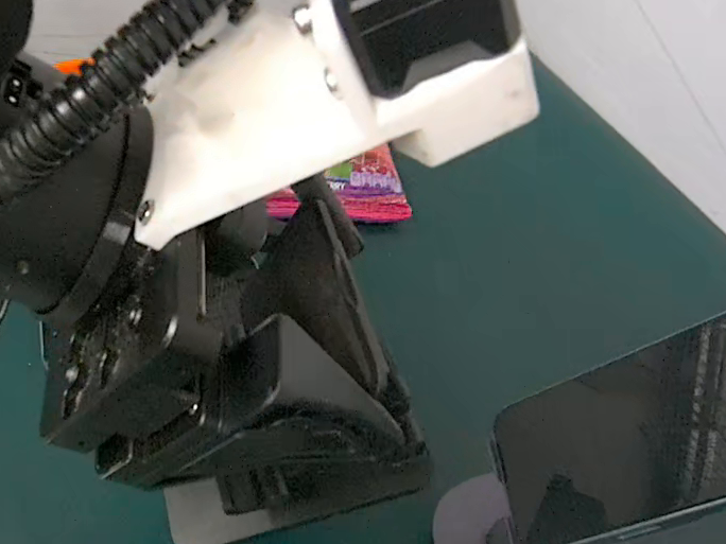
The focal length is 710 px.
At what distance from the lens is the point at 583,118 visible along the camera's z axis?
702 millimetres

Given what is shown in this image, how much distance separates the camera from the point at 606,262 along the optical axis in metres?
0.586

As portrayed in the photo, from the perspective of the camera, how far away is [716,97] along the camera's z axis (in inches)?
24.78

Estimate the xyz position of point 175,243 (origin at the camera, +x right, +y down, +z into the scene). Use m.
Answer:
(-0.044, -0.006, 0.164)

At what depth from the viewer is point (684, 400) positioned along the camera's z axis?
1.124 feet

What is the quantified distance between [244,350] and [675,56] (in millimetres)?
576

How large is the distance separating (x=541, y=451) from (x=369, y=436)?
0.170 m

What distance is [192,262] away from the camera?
163 mm

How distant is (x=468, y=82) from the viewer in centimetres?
15.0

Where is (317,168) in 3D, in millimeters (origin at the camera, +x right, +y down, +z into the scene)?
(-11, -21, 156)

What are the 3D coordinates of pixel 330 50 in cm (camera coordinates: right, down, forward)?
(-0.7, -4.0, 13.9)

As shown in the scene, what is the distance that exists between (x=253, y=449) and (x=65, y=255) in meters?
0.071

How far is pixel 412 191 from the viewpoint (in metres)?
0.586

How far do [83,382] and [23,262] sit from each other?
35mm

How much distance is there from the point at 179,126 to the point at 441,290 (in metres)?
0.377

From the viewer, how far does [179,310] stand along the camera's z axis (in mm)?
154

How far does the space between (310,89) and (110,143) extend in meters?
0.050

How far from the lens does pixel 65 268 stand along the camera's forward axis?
0.159 m
